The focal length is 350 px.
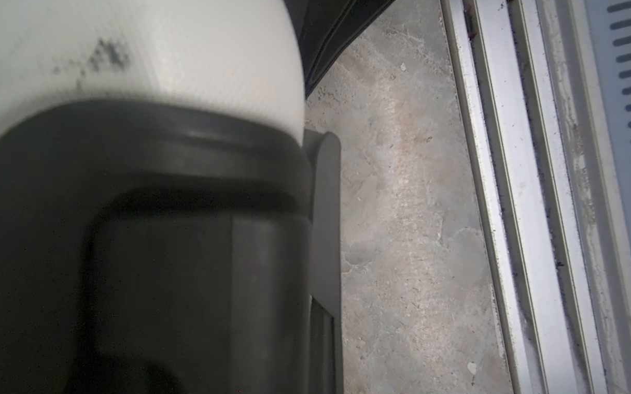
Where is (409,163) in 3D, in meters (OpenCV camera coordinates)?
(0.069, -0.024, 0.291)

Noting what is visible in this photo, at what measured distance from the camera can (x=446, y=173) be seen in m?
0.294

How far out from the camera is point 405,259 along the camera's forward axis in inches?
11.30

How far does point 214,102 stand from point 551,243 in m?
0.309

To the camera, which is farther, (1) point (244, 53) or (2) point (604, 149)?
(2) point (604, 149)

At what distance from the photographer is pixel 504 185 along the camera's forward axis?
0.983ft

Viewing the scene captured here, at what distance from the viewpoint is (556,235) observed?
0.304 metres

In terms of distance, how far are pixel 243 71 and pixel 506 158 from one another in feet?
0.916

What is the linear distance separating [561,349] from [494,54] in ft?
0.703

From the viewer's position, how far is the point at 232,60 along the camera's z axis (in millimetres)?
63

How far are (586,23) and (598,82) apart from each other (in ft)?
0.138

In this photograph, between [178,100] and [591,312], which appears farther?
[591,312]

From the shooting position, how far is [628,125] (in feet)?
1.007

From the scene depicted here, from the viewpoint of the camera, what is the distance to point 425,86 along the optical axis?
295 millimetres

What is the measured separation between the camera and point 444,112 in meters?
0.296

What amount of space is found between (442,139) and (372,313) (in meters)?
0.138

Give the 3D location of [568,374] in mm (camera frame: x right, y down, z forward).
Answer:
(184, 125, 296)

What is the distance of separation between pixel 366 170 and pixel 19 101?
0.825 ft

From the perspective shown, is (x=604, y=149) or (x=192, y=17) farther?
(x=604, y=149)

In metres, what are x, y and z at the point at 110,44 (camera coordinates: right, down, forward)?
(-0.034, -0.024, 0.054)

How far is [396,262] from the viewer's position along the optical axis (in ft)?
0.939
